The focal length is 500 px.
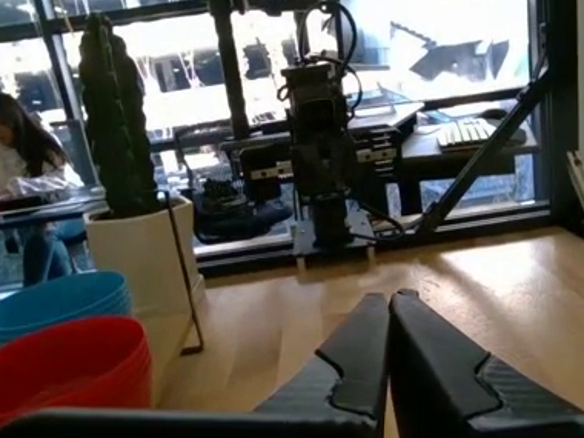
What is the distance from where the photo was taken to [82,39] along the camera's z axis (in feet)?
1.962

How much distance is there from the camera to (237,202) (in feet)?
9.795

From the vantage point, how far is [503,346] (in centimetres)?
46.7

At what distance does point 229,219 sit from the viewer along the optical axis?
2973mm

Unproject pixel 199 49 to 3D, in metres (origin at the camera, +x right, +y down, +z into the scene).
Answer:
(-0.601, -1.109, 3.345)

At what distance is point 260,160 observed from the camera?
0.581 metres

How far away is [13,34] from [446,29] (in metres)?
2.796

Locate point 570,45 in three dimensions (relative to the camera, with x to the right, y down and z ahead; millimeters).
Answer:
(408, -255, 691)

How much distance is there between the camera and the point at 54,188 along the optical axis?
2.581 metres

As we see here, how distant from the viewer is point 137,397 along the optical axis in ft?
1.100

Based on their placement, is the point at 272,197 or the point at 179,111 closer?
the point at 272,197

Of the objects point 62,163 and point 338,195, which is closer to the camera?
point 338,195

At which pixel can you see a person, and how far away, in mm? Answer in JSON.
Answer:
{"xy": [11, 145], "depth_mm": 2863}

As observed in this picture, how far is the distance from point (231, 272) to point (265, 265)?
0.179 feet

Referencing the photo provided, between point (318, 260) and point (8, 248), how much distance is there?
9.571 ft

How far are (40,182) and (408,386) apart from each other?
2970 millimetres

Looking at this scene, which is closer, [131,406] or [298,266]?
[131,406]

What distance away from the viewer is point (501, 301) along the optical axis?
55.4cm
